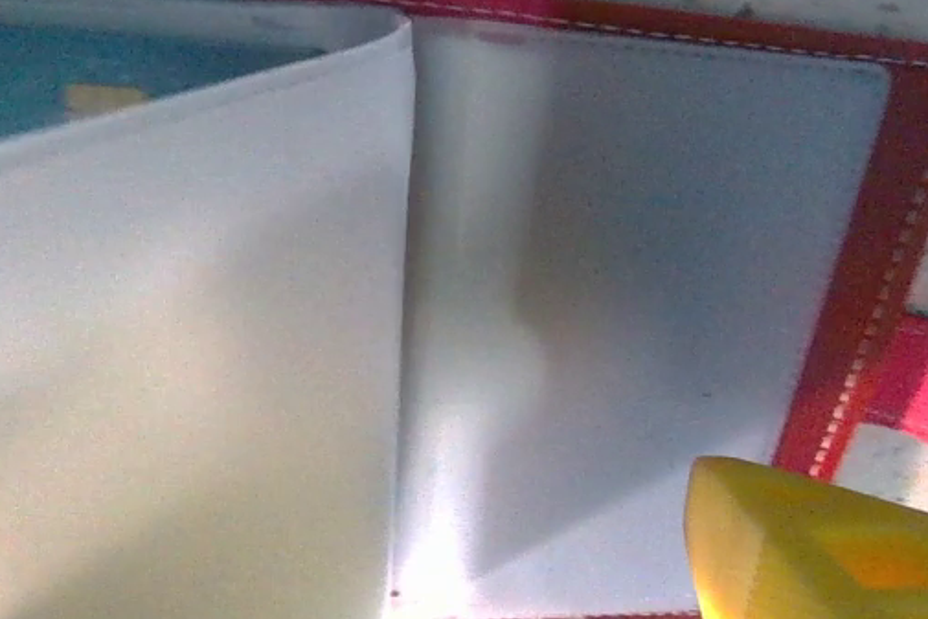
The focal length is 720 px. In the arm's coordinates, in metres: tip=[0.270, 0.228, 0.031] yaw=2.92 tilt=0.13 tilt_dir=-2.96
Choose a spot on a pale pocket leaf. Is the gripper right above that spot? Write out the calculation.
Pale pocket leaf: at (164, 353)
Going straight down, the gripper lands at: (476, 420)
Gap right in the picture: about -0.029 m
Gap up in the picture: about 0.035 m
Picture right, in the arm's axes = (cos(yaw), sin(yaw)) = (cos(2.92), sin(2.92)) = (-0.976, 0.220)
Picture up, in the arm's axes = (-sin(yaw), cos(yaw)) = (-0.220, -0.976)
Move = gap right * picture right + gap up * picture up = -0.029 * (-0.976, 0.220) + 0.035 * (-0.220, -0.976) = (0.021, -0.041) m
Goal = tip + move = (0.270, 0.228) + (0.021, -0.041) = (0.291, 0.187) m
Distance to move = sqrt(0.021^2 + (-0.041)^2) = 0.046 m
Lined up (within 0.02 m)? 0.046 >= 0.02, so no
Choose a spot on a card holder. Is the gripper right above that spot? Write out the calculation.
Card holder: at (901, 206)
Going straight down, the gripper lands at: (476, 420)
Gap right in the picture: about 0.062 m
Gap up in the picture: about 0.030 m
Picture right, in the arm's axes = (cos(yaw), sin(yaw)) = (cos(2.92), sin(2.92)) = (-0.976, 0.220)
Picture up, in the arm's axes = (-sin(yaw), cos(yaw)) = (-0.220, -0.976)
Move = gap right * picture right + gap up * picture up = 0.062 * (-0.976, 0.220) + 0.030 * (-0.220, -0.976) = (-0.067, -0.016) m
Goal = tip + move = (0.270, 0.228) + (-0.067, -0.016) = (0.203, 0.212) m
Distance to move = sqrt((-0.067)^2 + (-0.016)^2) = 0.069 m
Lined up (within 0.02 m)? 0.069 >= 0.02, so no
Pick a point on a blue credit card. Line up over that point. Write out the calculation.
Blue credit card: at (0, 76)
Going straight down, the gripper lands at: (476, 420)
Gap right in the picture: about -0.052 m
Gap up in the picture: about 0.054 m
Picture right, in the arm's axes = (cos(yaw), sin(yaw)) = (cos(2.92), sin(2.92)) = (-0.976, 0.220)
Picture up, in the arm's axes = (-sin(yaw), cos(yaw)) = (-0.220, -0.976)
Move = gap right * picture right + gap up * picture up = -0.052 * (-0.976, 0.220) + 0.054 * (-0.220, -0.976) = (0.039, -0.064) m
Goal = tip + move = (0.270, 0.228) + (0.039, -0.064) = (0.309, 0.164) m
Distance to move = sqrt(0.039^2 + (-0.064)^2) = 0.075 m
Lined up already (within 0.02 m)? 0.075 >= 0.02, so no
